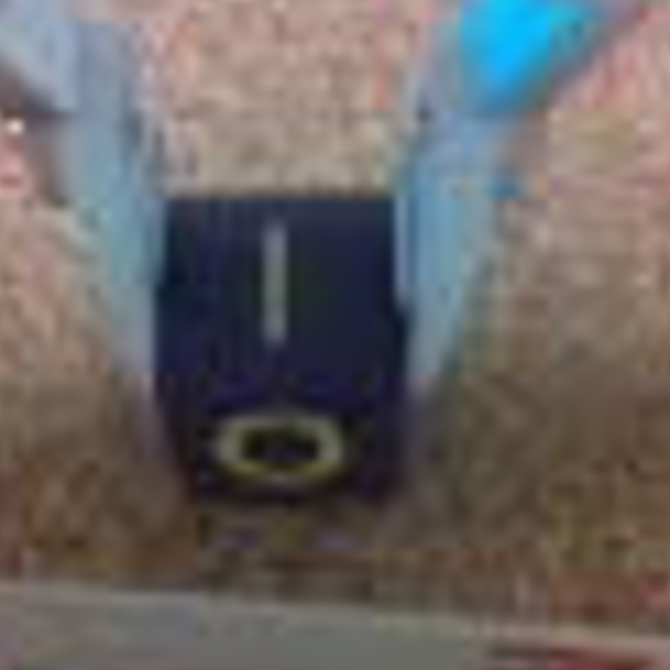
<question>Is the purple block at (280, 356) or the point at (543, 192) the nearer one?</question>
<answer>The purple block at (280, 356)</answer>
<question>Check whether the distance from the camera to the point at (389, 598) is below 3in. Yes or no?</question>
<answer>No</answer>
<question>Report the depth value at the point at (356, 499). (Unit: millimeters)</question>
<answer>187mm</answer>
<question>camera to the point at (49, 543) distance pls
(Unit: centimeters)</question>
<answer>18.7cm</answer>
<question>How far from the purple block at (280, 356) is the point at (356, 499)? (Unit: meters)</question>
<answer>0.028m</answer>
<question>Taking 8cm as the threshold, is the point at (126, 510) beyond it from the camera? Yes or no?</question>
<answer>Yes</answer>
